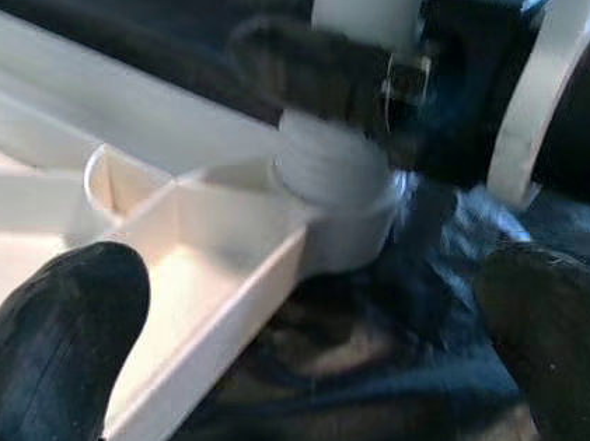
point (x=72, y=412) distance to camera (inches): 2.7
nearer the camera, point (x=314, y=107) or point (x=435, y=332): point (x=314, y=107)
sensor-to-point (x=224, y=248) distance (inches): 8.4
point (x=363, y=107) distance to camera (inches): 6.2
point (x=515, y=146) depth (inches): 5.5
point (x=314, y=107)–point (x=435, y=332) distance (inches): 3.5
